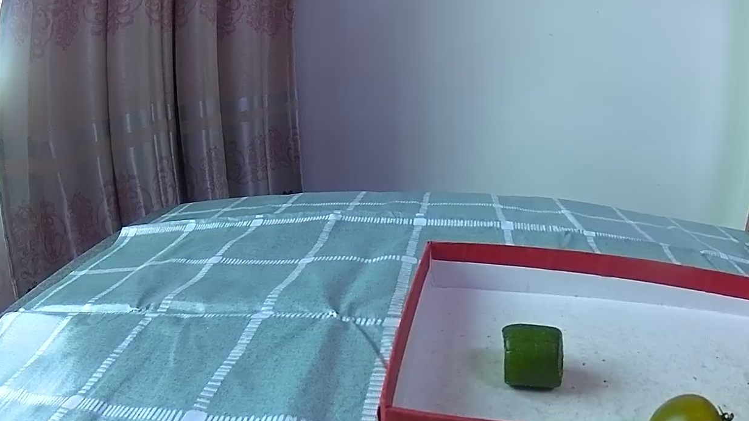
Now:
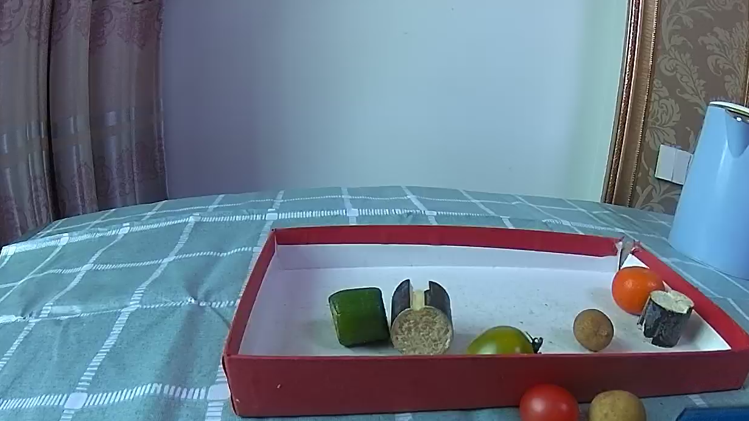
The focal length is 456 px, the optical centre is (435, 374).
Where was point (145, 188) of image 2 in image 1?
[278, 176]
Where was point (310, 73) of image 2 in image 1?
[451, 71]
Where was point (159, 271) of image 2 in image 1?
[296, 273]
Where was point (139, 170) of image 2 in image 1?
[273, 157]
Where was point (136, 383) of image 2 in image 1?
[266, 411]
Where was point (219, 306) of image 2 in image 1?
[365, 324]
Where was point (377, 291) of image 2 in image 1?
[556, 331]
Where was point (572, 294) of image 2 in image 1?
[741, 346]
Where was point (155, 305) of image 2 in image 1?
[291, 314]
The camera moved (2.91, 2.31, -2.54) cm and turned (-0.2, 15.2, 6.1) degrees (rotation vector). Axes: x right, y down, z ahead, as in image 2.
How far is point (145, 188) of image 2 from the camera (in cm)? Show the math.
Match in image 1: (278, 176)
Lens distortion: too large to triangulate
Depth by eye: about 102.7 cm
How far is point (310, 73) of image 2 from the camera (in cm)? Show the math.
Match in image 1: (451, 71)
Lens distortion: too large to triangulate
Depth by eye: about 93.4 cm
